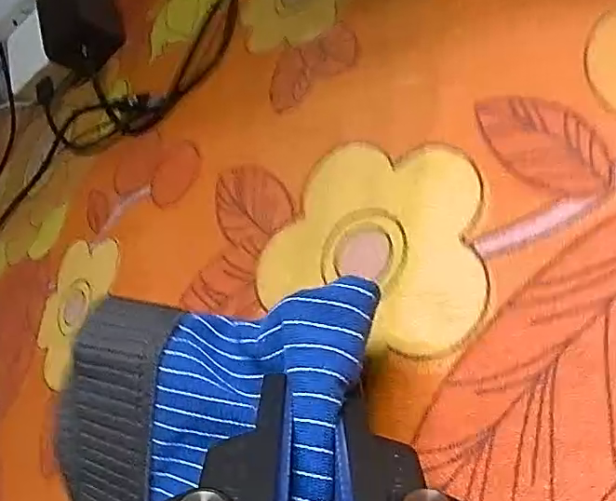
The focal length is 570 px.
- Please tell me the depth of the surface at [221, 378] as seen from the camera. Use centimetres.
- Approx. 13.4 cm.
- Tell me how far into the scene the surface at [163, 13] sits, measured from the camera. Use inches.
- Approx. 12.1 in.
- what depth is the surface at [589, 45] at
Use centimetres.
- Approx. 13.5 cm.
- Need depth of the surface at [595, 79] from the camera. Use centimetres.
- Approx. 13.1 cm.
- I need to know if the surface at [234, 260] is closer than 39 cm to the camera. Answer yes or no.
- Yes.
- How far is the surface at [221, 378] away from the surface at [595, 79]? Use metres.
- Approx. 0.121 m.
